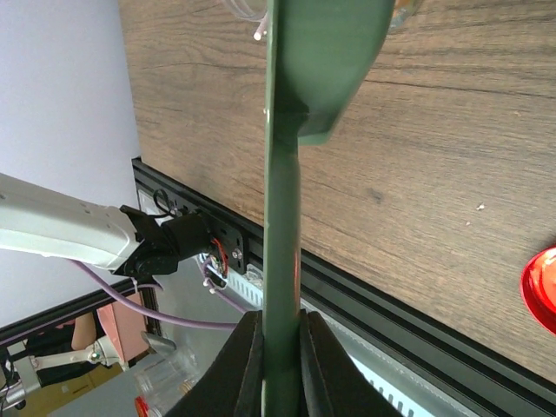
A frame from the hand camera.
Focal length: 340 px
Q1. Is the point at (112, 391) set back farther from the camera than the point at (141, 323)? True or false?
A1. true

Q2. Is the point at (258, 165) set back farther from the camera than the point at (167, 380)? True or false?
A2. false

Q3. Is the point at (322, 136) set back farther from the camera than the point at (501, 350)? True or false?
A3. false

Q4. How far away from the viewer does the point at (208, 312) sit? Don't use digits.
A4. sixty-three centimetres

